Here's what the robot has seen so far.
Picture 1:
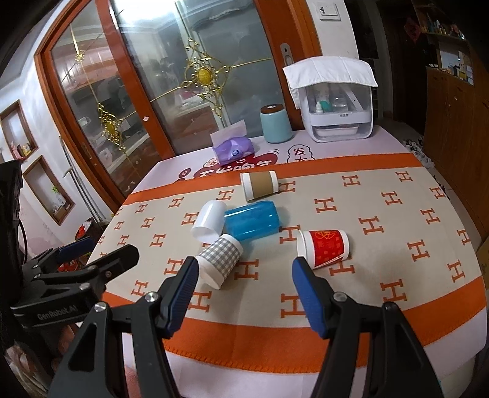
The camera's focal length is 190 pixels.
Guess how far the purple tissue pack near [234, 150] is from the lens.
Estimated at 0.622m.
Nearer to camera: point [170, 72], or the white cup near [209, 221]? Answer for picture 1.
The white cup near [209, 221] sits closer.
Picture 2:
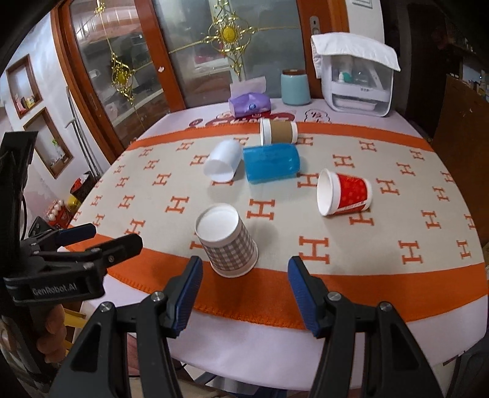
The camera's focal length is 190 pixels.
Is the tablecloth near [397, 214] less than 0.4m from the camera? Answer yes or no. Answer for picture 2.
Yes.
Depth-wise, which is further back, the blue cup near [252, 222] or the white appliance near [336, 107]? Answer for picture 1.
Looks like the white appliance.
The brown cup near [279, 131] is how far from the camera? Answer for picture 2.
Around 0.387m.
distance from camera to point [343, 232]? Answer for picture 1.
It's about 0.270m away.
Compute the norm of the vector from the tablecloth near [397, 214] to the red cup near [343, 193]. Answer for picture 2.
Around 0.136m, point to point.
